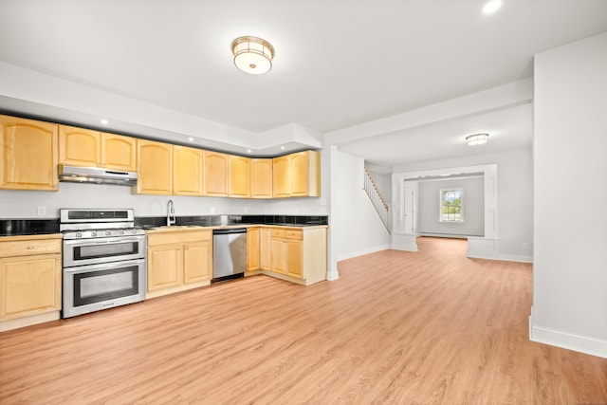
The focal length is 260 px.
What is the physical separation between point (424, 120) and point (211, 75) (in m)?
2.88

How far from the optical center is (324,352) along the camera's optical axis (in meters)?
2.34

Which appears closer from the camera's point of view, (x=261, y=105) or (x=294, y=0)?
(x=294, y=0)

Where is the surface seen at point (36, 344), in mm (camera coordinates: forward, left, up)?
(2496, 2557, -1363)

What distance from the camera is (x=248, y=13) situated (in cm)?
200

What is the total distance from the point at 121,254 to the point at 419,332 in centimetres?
379

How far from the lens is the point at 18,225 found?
10.6 ft

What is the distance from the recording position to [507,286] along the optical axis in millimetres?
4250

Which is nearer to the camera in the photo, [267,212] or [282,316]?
[282,316]

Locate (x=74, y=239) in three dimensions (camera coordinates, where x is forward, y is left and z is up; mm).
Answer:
(3143, 2762, -446)

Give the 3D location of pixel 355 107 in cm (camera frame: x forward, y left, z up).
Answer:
(377, -75, 137)

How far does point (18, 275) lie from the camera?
111 inches

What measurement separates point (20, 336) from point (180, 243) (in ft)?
6.08

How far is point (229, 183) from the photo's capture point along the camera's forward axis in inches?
198

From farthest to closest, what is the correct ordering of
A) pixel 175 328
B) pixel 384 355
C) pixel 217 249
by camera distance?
pixel 217 249
pixel 175 328
pixel 384 355

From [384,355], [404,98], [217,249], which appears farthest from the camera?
[217,249]

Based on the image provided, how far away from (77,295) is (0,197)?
4.93 ft

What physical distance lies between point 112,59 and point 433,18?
117 inches

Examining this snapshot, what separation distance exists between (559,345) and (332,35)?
11.4ft

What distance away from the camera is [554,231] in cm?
247

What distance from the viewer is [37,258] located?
115 inches

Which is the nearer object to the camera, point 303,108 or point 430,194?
point 303,108

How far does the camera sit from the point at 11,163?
2971 mm
